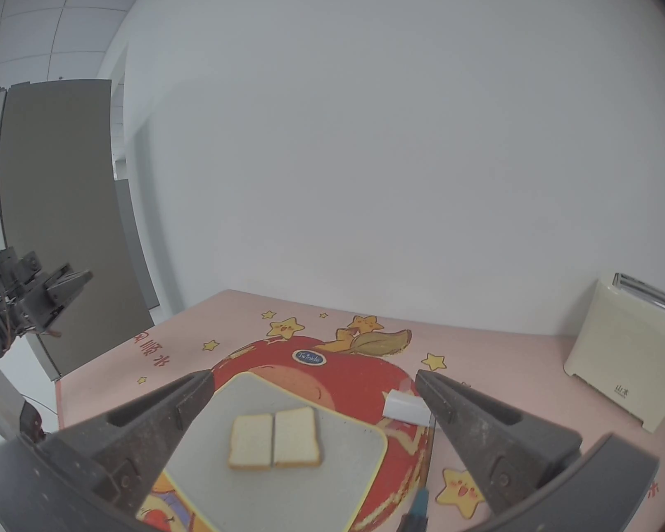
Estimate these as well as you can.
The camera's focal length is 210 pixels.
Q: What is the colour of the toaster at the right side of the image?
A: The toaster is cream-coloured.
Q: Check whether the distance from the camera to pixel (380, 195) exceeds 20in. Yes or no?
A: no
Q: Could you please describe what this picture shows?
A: The picture shows a robot gripper facing a table with a cartoon-patterned covering, on which two slices of bread rest side by side on a pale board, with a toaster standing to the right.
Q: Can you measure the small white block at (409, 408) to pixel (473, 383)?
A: around 3.9in
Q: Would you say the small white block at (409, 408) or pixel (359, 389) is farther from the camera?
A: pixel (359, 389)
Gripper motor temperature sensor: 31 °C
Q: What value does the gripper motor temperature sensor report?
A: 31 °C
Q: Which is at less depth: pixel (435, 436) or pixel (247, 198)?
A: pixel (435, 436)
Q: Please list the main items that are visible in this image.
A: Two slices of bread, a board, a toaster, a small white block, a patterned table covering and dark gripper fingers are visible.
